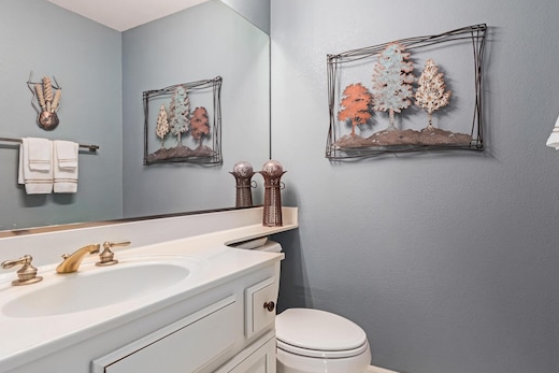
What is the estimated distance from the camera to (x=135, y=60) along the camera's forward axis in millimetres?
1142

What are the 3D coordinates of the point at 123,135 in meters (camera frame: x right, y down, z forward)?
(-0.56, -0.18, 1.12)

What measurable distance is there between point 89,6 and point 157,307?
38.8 inches

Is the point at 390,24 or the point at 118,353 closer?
the point at 118,353

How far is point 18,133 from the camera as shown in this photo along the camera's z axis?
2.77ft

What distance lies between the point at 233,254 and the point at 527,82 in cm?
141

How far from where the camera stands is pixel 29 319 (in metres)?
0.55

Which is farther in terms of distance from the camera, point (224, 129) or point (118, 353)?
point (224, 129)

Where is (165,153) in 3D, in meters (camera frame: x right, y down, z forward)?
(-0.47, -0.14, 1.28)

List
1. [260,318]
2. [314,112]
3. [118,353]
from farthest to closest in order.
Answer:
[314,112] → [260,318] → [118,353]

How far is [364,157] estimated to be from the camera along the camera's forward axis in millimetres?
1679

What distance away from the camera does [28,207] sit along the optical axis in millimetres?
886

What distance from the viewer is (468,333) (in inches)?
58.5

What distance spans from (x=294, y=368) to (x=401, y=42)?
1553 mm

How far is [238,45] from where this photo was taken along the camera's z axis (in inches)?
67.9

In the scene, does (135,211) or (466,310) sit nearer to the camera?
(135,211)

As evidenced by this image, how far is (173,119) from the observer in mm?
1314

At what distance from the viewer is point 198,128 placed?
4.83 feet

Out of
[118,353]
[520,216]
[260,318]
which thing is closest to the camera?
[118,353]

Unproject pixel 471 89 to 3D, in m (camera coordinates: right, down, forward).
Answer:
(0.87, -0.44, 1.44)

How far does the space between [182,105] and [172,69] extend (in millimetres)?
150

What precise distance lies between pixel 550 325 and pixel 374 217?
2.71 ft

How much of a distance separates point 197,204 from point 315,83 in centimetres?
96
